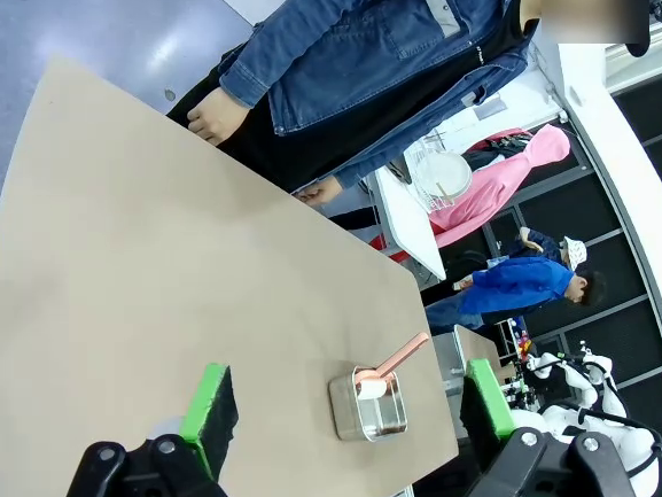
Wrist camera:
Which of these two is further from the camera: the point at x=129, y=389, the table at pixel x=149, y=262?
The table at pixel x=149, y=262
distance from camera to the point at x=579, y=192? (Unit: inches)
157.6 in
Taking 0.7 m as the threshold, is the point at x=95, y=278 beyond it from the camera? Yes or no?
No
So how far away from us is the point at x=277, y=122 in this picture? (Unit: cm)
69.4 cm
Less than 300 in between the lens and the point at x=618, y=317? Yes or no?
Yes
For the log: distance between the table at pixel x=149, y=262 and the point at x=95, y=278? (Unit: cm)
7.9 cm
